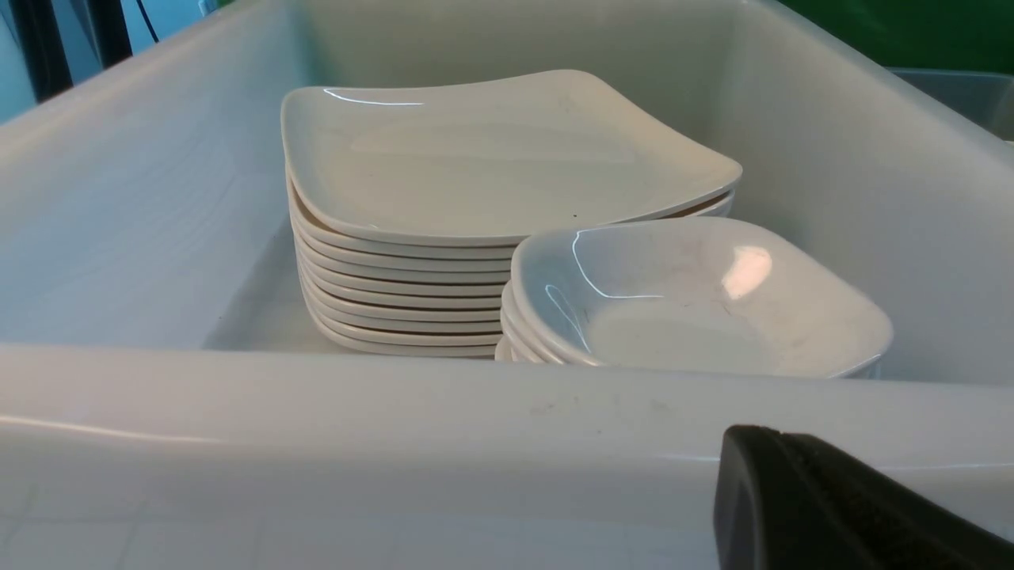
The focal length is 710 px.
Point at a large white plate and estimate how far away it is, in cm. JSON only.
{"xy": [487, 163], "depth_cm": 47.3}
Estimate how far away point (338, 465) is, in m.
0.135
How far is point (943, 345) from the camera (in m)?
0.276
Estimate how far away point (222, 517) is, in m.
0.140
